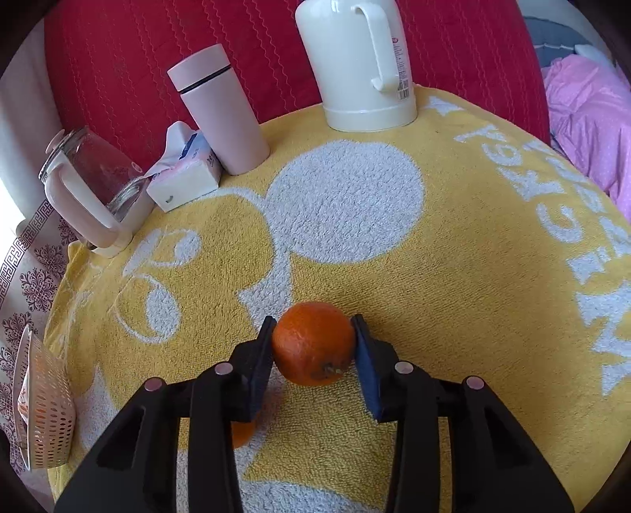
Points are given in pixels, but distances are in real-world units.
The distance of pixel [230, 200] from pixel [182, 93] is about one hundred thirty-seven millimetres.
The estimated depth of pixel [230, 200] from the camera is two hundred twenty-nine millimetres.
Out of pixel [218, 333] and pixel [277, 70], closest to the camera is pixel [218, 333].
Between pixel [479, 160] and pixel [486, 314], the object deeper in the scene is pixel [479, 160].
Comparing pixel [346, 305] with pixel [182, 93], the nearer to the camera is pixel [346, 305].
